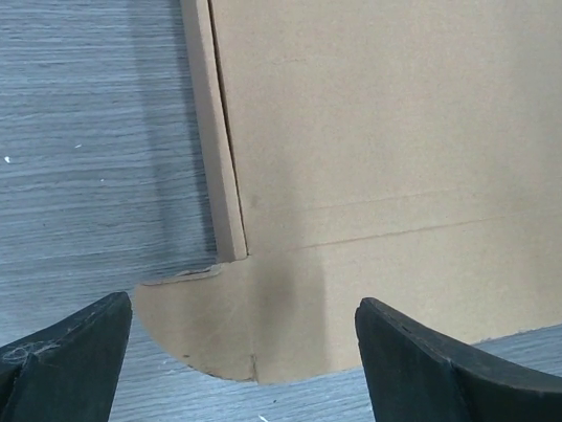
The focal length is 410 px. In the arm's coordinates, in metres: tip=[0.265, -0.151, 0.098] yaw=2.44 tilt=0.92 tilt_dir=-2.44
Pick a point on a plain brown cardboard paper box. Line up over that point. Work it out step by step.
Plain brown cardboard paper box: at (385, 140)
Where the gripper would land: (226, 294)
Offset right in the picture ≈ 0.073 m
Offset up in the picture ≈ 0.070 m
Picture right, in the arm's axes = (cos(yaw), sin(yaw)) = (cos(2.44), sin(2.44)) = (-0.764, 0.645)
Picture up, in the arm's axes = (-sin(yaw), cos(yaw)) = (-0.645, -0.764)
Move = offset right × picture right + offset up × picture up = 0.073 × (-0.764, 0.645) + 0.070 × (-0.645, -0.764) = (-0.101, -0.006) m
Target = tip + move = (0.265, -0.151) + (-0.101, -0.006) = (0.164, -0.157) m
Length of the move = √((-0.101)² + (-0.006)²) = 0.101 m
Lined up before the move (within 0.02 m)? 0.101 ≥ 0.02, so no
